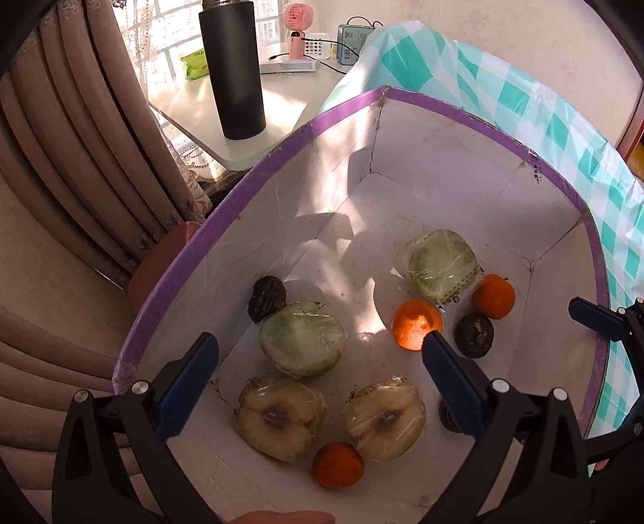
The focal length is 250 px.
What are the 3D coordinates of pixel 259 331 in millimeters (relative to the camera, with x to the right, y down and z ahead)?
(-45, 48, 172)

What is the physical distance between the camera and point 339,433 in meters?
0.166

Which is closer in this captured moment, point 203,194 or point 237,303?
point 237,303

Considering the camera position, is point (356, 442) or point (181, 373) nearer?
point (181, 373)

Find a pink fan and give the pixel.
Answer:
[296,24]

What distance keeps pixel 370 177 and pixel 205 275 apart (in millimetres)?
226

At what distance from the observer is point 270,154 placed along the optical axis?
5.45 inches

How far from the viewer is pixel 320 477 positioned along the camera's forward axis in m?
0.126

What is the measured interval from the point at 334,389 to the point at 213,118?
17.33 inches

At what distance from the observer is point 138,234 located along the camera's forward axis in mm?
544

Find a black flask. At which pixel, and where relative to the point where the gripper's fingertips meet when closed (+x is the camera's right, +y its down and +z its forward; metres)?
(233, 68), offset (-0.104, -0.268, 0.082)

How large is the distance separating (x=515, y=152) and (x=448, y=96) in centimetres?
11.4

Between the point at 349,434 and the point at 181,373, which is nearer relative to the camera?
the point at 181,373

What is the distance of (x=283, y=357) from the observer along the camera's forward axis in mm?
160

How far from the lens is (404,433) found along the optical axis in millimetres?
140

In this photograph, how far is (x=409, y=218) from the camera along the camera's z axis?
0.845ft

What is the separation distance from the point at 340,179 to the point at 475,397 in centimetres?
21.1

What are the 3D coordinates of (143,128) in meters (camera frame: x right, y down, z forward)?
(-0.412, -0.314, 0.398)

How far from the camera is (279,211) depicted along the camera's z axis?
173 millimetres
